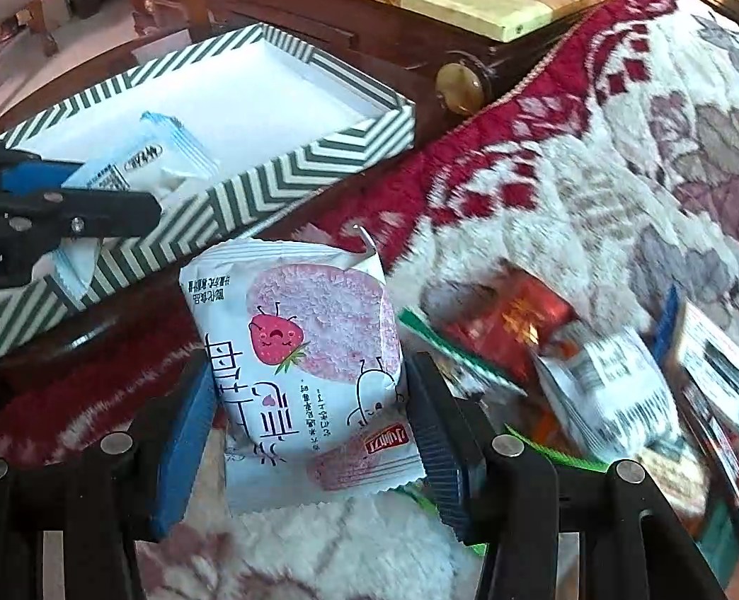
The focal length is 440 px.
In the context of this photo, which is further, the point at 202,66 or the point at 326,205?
the point at 202,66

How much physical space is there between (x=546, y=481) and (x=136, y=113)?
0.401 m

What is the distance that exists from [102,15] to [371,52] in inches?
79.35

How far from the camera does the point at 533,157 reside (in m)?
0.311

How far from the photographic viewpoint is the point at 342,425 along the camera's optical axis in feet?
0.363

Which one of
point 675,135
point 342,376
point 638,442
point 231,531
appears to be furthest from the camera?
point 675,135

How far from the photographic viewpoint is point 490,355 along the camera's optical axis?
195 millimetres

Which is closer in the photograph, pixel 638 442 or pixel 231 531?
pixel 638 442

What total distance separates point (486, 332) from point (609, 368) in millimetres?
61

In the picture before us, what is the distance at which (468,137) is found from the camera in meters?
0.339

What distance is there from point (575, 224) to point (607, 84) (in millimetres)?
205

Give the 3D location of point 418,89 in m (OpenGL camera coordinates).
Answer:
(0.047, 0.180, -0.345)

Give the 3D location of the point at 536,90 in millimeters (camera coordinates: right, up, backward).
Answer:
(176, 205, -383)

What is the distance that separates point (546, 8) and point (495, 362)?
55.7 centimetres

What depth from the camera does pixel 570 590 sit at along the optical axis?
5.17 inches

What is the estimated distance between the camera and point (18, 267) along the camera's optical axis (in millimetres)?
87

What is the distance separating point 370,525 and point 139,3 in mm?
1645

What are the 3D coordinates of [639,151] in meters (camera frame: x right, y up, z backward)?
(0.262, 0.130, -0.340)

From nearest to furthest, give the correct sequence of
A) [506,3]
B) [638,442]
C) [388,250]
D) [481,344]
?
[638,442] → [481,344] → [388,250] → [506,3]

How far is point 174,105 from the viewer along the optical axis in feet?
1.087

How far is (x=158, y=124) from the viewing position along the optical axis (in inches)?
6.08

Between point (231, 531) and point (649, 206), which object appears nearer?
point (231, 531)

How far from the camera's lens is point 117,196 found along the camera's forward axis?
13.6 centimetres
